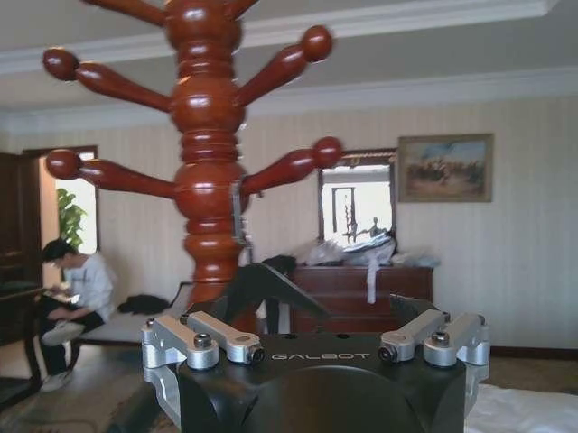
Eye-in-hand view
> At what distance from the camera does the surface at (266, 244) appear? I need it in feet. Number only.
11.6
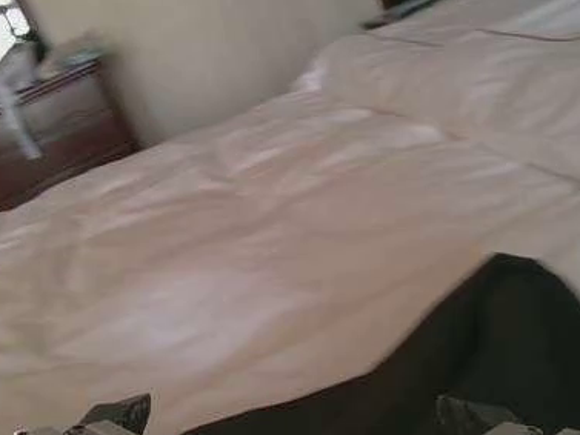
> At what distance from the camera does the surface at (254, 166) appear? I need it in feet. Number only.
3.4
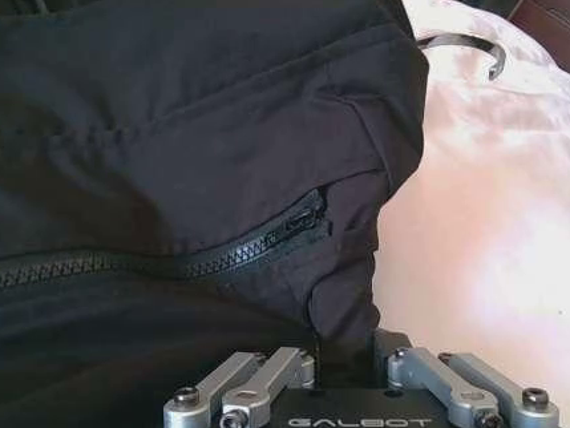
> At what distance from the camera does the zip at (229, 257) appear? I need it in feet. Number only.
0.7
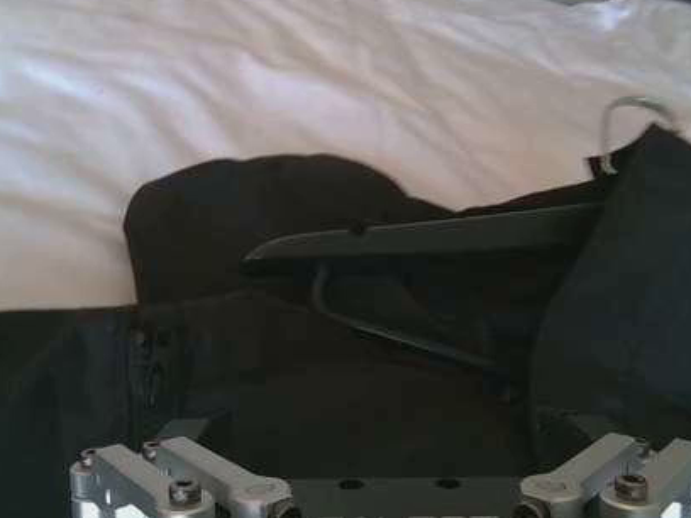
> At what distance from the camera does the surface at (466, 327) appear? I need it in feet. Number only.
1.1
